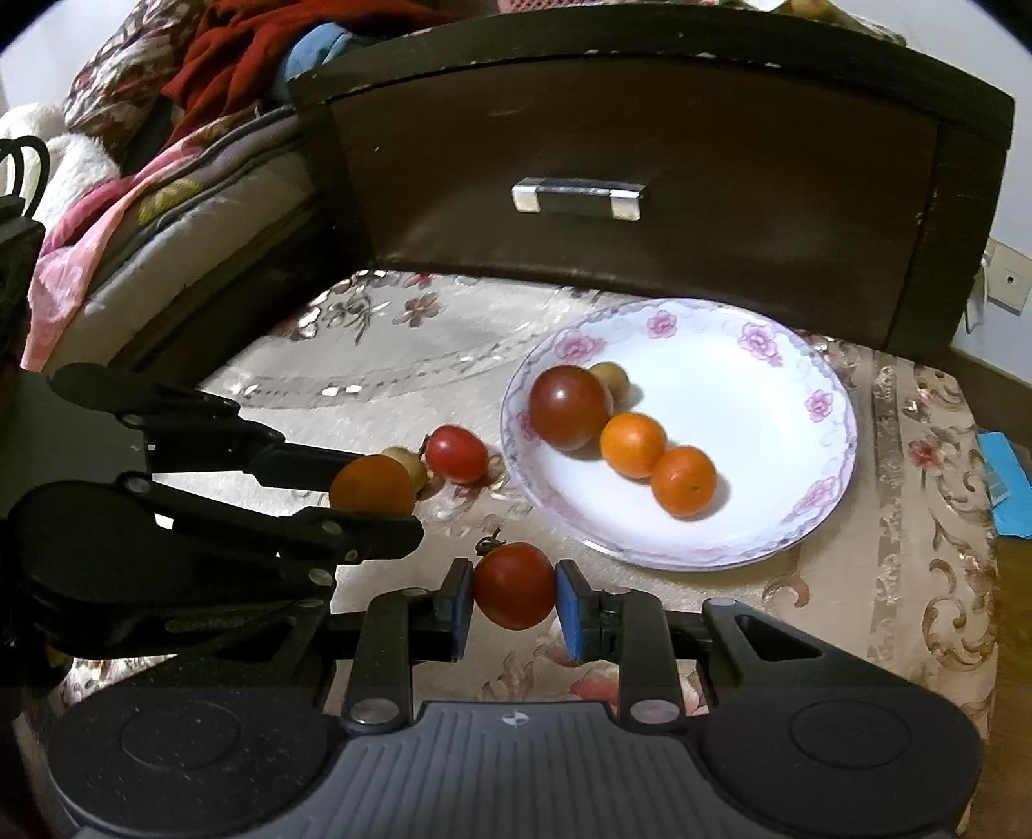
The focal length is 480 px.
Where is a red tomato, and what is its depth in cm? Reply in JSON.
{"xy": [515, 585], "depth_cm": 13.2}
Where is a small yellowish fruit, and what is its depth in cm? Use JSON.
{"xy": [611, 378], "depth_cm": 25.1}
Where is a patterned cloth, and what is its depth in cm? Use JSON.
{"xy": [387, 349], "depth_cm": 35.5}
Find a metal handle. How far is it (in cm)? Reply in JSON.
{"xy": [578, 197], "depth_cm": 27.9}
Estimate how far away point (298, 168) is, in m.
0.384
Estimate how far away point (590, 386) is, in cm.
22.7
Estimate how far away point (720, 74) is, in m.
0.186
